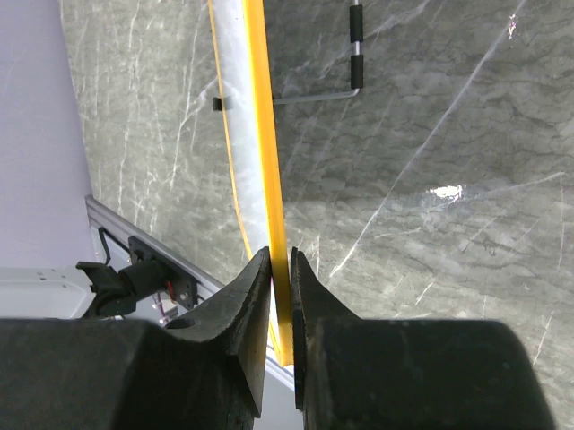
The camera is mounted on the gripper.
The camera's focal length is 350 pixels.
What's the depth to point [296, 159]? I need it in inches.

14.3 inches

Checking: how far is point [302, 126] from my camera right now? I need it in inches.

13.6 inches

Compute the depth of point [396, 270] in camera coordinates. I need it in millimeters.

324 millimeters

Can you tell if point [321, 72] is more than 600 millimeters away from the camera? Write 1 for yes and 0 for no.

0

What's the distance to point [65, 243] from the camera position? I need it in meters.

0.775 meters

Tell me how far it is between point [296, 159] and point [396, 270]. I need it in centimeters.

14.7 centimeters

